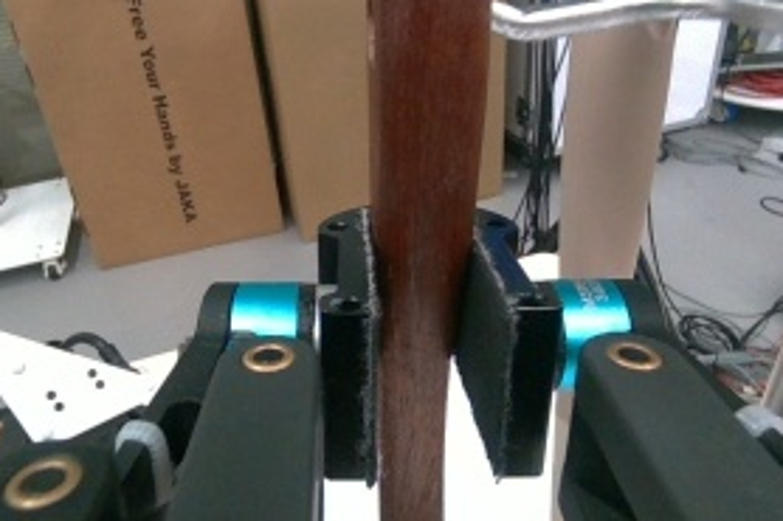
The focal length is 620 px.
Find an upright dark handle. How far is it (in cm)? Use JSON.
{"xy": [429, 68], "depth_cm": 7.8}
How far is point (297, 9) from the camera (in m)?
1.715
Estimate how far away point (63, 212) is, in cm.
220.6
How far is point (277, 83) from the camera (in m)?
1.800
